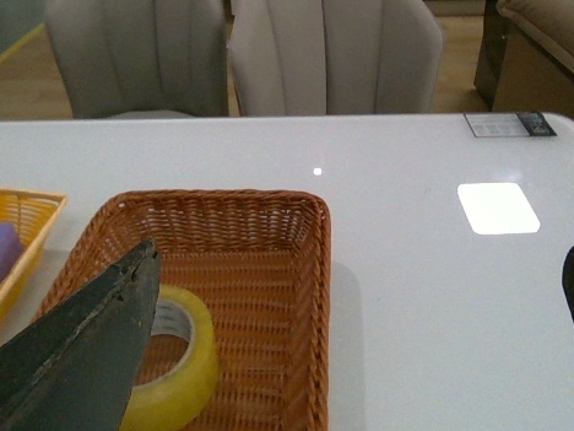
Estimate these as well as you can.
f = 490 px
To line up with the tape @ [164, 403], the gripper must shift left.
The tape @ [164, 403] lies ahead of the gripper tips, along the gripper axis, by 136mm.
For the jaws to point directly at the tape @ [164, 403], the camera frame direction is down.
